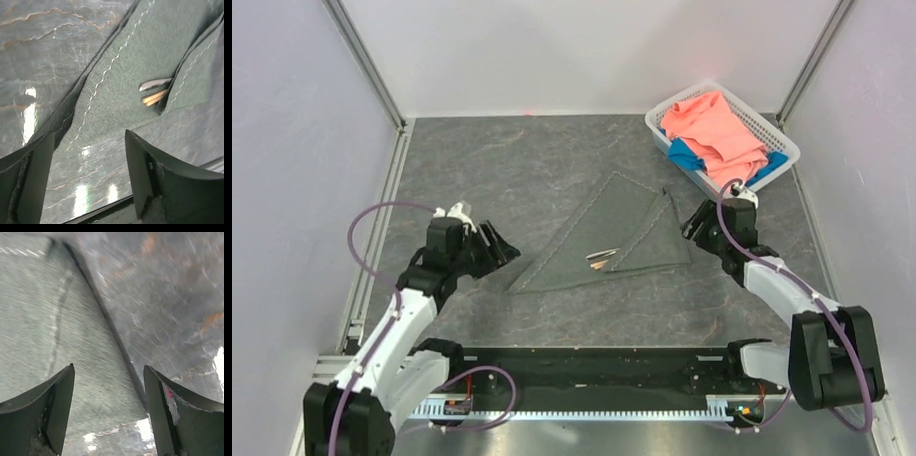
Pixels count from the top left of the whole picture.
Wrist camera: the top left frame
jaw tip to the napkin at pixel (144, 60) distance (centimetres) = 21.9
